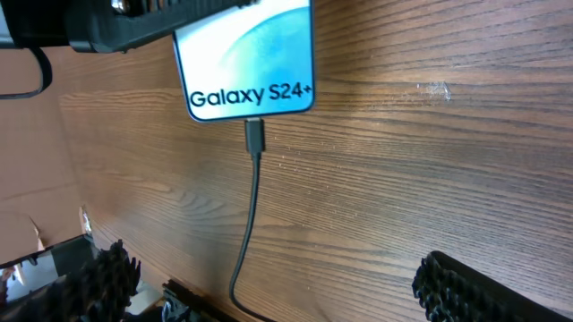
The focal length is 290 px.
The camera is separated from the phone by 15.2 cm.
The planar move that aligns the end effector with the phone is 2.1 cm left and 6.1 cm up.
